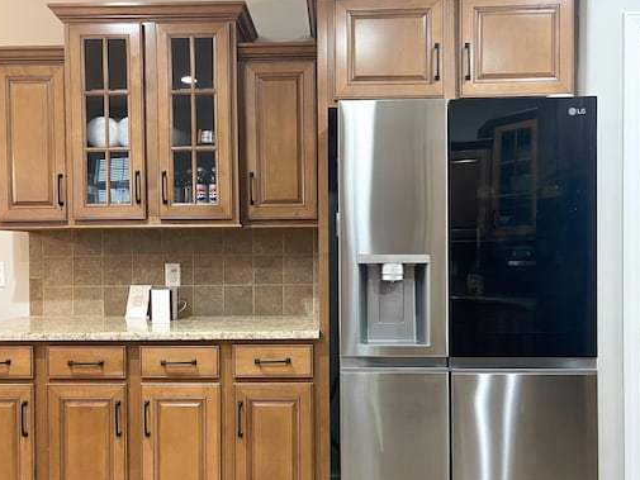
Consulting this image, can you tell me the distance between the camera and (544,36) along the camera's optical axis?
86.6 inches

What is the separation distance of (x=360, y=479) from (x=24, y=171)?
2.04 meters

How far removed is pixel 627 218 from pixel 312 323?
4.48ft

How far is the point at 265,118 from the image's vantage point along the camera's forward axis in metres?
2.58

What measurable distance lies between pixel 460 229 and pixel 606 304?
672 mm

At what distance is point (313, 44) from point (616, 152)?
1.35m

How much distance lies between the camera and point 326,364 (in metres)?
2.30

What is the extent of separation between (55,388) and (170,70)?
1471mm

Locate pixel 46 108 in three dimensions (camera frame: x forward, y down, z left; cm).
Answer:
(261, -62, 128)

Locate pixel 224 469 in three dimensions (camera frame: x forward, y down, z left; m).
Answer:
(2.29, 0.96, 0.40)

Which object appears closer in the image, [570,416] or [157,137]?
[570,416]

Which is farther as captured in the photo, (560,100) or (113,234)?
(113,234)

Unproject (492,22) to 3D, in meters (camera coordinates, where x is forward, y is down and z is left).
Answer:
(2.20, -0.85, -0.67)

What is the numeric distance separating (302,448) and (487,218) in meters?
1.19

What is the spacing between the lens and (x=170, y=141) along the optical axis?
99.3 inches

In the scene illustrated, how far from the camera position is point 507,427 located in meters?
2.00

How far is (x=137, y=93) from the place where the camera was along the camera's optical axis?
2.51m

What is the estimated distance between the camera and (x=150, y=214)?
255cm

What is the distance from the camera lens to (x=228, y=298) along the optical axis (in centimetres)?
289

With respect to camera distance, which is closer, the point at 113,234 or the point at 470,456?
the point at 470,456

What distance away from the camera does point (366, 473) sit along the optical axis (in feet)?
6.67
